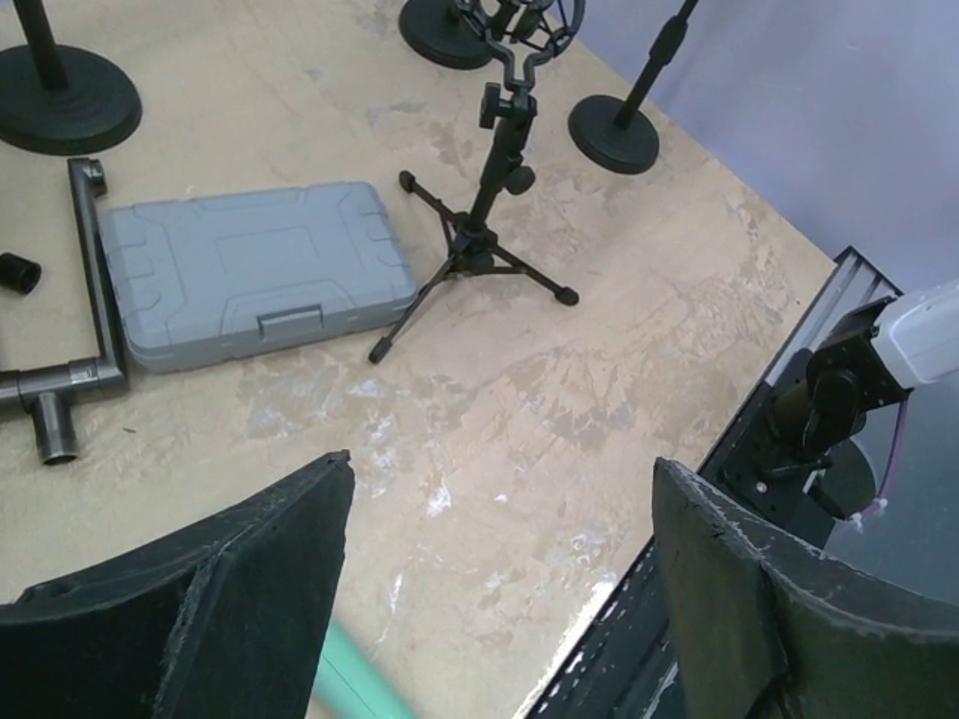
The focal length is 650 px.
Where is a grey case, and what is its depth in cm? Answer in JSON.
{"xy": [255, 273], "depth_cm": 44.8}
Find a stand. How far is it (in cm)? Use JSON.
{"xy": [53, 96], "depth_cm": 49.4}
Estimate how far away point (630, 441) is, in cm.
55.0
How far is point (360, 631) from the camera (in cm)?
41.0
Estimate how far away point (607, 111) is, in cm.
73.5
